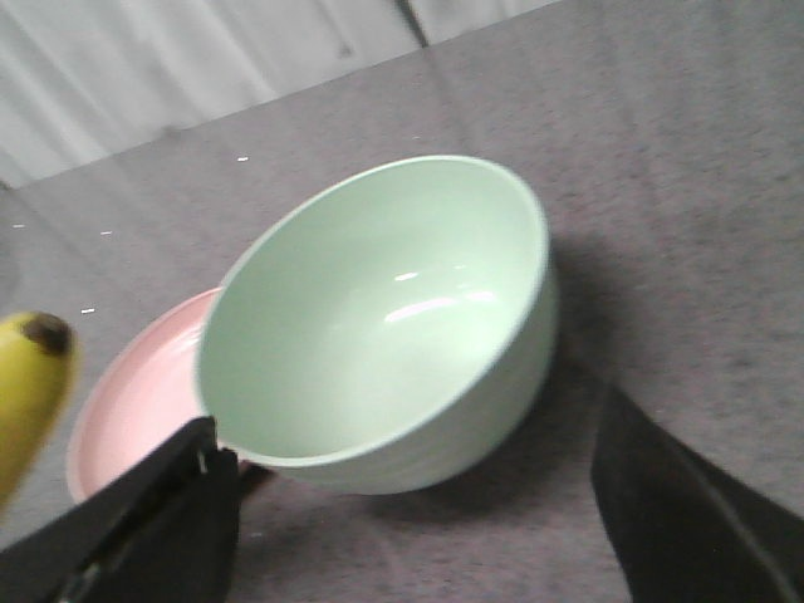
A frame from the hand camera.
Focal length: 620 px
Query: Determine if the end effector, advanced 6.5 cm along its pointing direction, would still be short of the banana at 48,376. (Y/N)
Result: Y
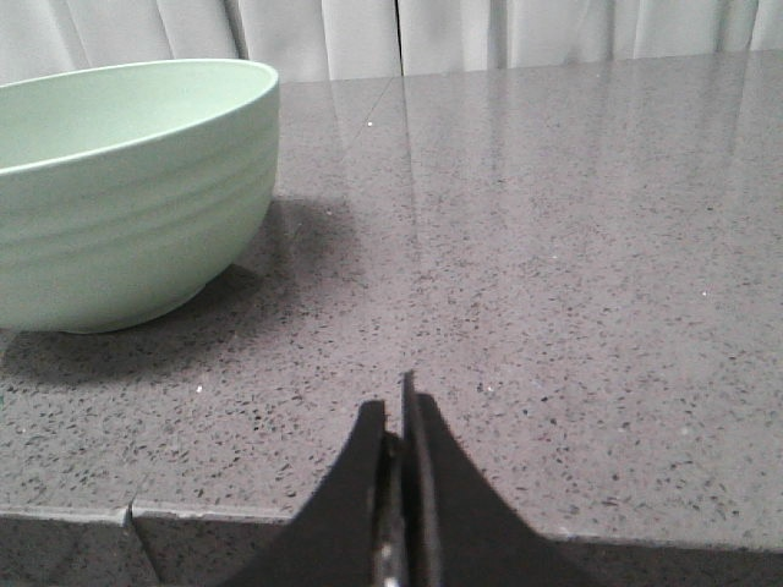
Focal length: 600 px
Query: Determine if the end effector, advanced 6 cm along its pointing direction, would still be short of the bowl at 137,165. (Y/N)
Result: Y
